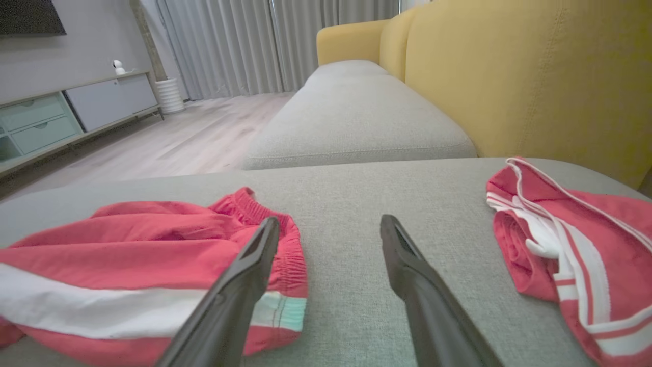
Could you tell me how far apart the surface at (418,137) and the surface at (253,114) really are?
The actual distance between the surface at (418,137) and the surface at (253,114) is close to 2.23 m.
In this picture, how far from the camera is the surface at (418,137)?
In camera coordinates, the surface at (418,137) has a depth of 0.55 m.
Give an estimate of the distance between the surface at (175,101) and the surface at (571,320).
The actual distance between the surface at (175,101) and the surface at (571,320) is close to 3.61 m.
